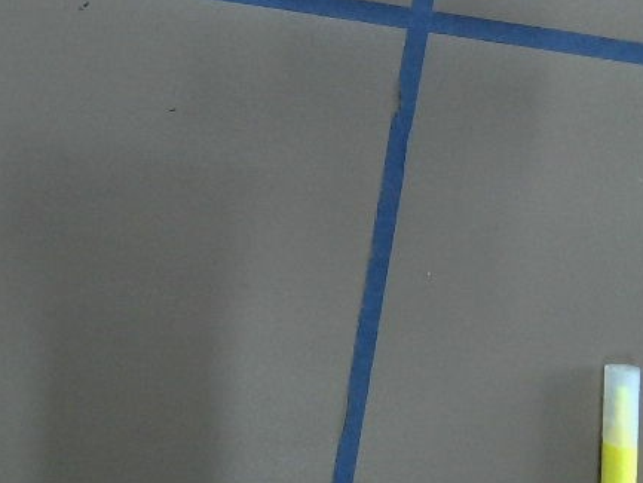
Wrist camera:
[request] Pixel <511, 290> — depth, in mm? Answer in a sentence.
[reply] Pixel <511, 290> sits about 336mm away.
[request] Depth reading at pixel <131, 259>, in mm? Answer in a sentence.
[reply] The camera is 329mm from pixel <131, 259>.
[request] Give me the depth of pixel <77, 210>. Measure in mm. Answer in a sentence.
[reply] Its depth is about 327mm.
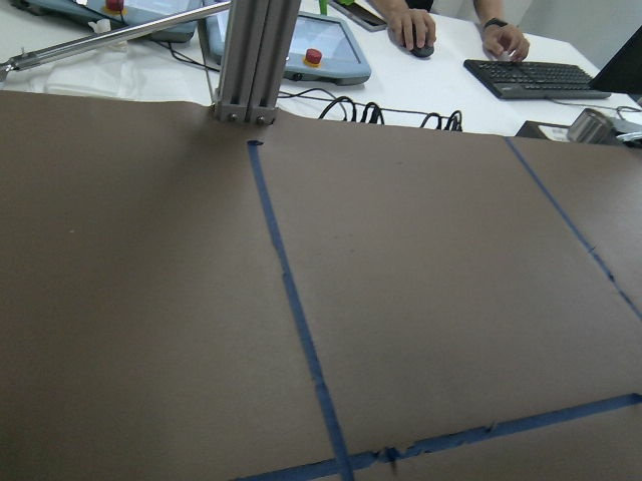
[request] Pixel <125, 37> — depth, in mm? Answer in a sentence.
[reply] Pixel <125, 37> sits about 693mm away.
[request] Depth reading at pixel <53, 145>, in mm? Answer in a sentence.
[reply] The camera is 429mm from pixel <53, 145>.
[request] Give me the depth of pixel <379, 168>. Measure in mm. Answer in a sentence.
[reply] Its depth is about 554mm.
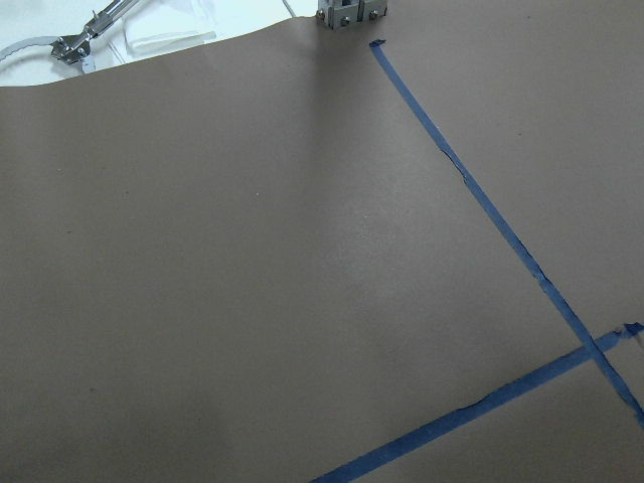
[request] Pixel <568, 51> — depth, in mm? Answer in a sentence.
[reply] Pixel <568, 51> sits about 485mm away.
[request] Depth reading at pixel <100, 63>, in mm? Answer in a sentence.
[reply] The camera is 575mm from pixel <100, 63>.
[request] Give me the depth of pixel <367, 387>. Measure in mm. Answer in a sentence.
[reply] Its depth is about 309mm.
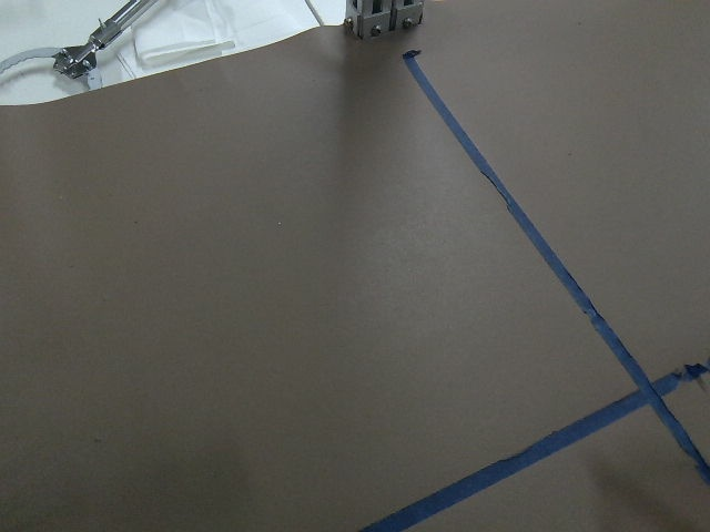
[request] Pixel <374, 151> — depth, in mm? Answer in a sentence.
[reply] Pixel <374, 151> sits about 417mm away.
[request] Depth reading at pixel <146, 159>, in mm? Answer in a sentence.
[reply] The camera is 403mm from pixel <146, 159>.
[request] Give me the depth of pixel <683, 144>. Measure in mm. Answer in a sentence.
[reply] Its depth is about 436mm.
